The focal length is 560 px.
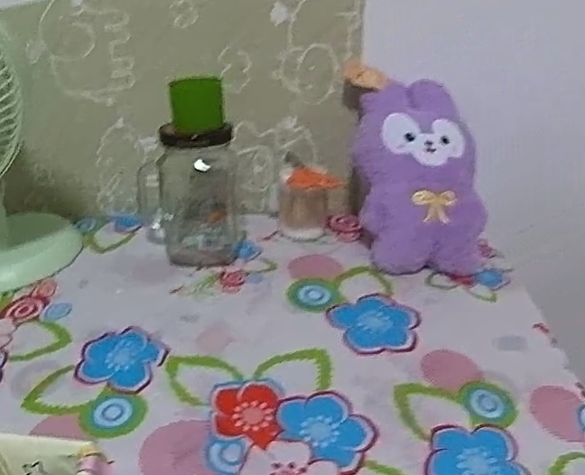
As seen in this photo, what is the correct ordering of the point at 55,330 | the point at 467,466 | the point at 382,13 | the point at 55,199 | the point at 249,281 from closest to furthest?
1. the point at 467,466
2. the point at 55,330
3. the point at 249,281
4. the point at 382,13
5. the point at 55,199

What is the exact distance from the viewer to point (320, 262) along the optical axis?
585mm

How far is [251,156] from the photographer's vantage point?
26.45 inches

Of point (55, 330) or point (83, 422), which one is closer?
point (83, 422)

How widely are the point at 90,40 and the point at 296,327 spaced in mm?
406

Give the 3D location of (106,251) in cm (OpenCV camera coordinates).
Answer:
(-20.6, 1.3, 60.0)

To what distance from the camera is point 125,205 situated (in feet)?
2.256

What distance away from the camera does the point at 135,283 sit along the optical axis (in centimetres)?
53.8

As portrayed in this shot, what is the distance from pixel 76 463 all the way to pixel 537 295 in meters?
0.719

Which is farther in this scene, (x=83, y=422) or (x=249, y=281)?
(x=249, y=281)

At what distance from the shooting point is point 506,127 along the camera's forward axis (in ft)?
2.183

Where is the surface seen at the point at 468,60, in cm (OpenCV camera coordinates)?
(21.6, -21.7, 62.8)

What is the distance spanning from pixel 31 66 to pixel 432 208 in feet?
1.582

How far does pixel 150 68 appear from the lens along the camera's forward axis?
0.618 meters

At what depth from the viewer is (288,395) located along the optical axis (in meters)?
0.397

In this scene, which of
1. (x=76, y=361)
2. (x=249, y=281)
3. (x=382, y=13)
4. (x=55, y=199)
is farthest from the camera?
(x=55, y=199)

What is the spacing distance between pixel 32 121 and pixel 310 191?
13.77 inches

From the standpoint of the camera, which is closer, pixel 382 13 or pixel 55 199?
pixel 382 13

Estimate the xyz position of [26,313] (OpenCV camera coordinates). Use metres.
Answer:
(-0.252, 0.067, 0.484)

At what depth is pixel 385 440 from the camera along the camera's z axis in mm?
360

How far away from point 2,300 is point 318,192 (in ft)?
1.153

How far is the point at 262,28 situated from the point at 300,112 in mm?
109

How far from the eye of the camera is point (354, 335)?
1.541 ft
